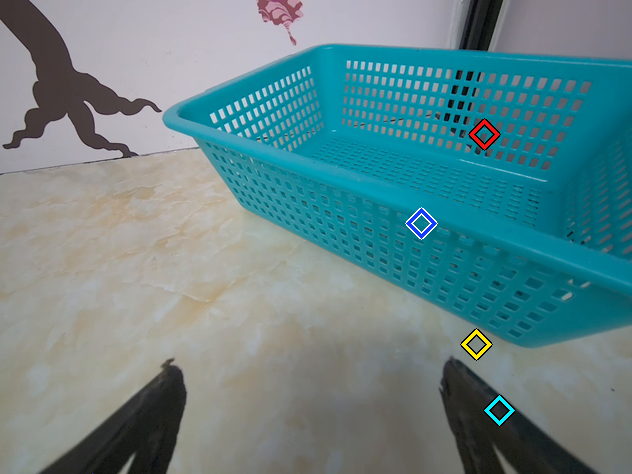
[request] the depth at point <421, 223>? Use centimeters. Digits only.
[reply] 14.3
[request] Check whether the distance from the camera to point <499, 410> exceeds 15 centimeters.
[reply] no
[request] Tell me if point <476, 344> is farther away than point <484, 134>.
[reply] no
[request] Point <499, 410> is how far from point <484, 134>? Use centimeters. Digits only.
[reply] 30.7
